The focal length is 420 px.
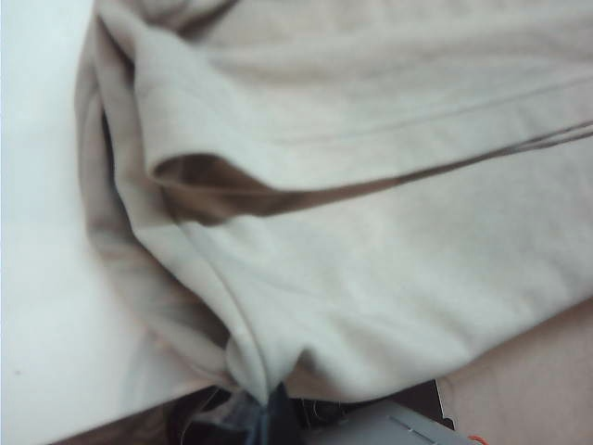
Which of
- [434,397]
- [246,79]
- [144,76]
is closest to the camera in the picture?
[144,76]

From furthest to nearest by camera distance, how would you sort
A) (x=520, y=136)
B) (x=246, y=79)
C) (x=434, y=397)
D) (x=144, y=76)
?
(x=434, y=397) → (x=520, y=136) → (x=246, y=79) → (x=144, y=76)

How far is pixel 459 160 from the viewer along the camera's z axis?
0.18 metres

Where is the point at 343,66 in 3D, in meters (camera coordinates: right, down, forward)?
(0.015, -0.062, 0.166)

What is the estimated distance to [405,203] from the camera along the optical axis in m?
0.17

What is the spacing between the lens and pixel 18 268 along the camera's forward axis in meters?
0.14

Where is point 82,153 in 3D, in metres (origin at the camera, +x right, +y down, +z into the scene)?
(-0.072, -0.023, 0.138)

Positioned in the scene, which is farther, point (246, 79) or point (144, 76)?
point (246, 79)

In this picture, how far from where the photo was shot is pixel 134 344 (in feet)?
0.48

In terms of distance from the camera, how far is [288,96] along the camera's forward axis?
0.16 m

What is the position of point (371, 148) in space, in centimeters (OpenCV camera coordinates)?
(2.6, -3.0, 16.7)

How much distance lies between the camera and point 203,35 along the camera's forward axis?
0.15 m

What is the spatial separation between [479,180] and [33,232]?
17.2cm

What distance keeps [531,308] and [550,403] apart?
3.763ft

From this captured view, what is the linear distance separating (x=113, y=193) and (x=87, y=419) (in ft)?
0.25

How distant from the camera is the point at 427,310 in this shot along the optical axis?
16.5 cm

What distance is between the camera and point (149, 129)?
0.12 meters

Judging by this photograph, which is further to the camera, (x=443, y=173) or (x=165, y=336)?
(x=443, y=173)

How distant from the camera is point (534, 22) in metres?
0.20

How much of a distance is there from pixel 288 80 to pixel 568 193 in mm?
141

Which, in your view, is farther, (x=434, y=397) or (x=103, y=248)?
(x=434, y=397)

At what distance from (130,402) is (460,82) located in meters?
0.18

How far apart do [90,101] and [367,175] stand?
10.0cm
